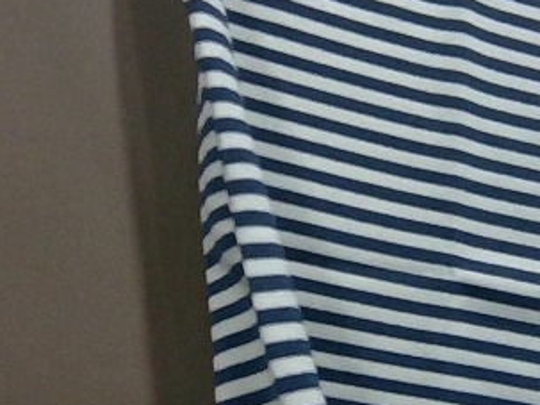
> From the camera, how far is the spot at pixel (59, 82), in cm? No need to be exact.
Looks like 18 centimeters.
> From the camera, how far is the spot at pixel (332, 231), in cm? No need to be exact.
Looks like 19 centimeters.
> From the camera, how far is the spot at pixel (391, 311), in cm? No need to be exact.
Looks like 19 centimeters.
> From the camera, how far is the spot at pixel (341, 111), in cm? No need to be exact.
Looks like 20 centimeters.
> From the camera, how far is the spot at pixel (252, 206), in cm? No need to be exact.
Looks like 17 centimeters.
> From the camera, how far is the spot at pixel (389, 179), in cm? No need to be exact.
Looks like 20 centimeters.
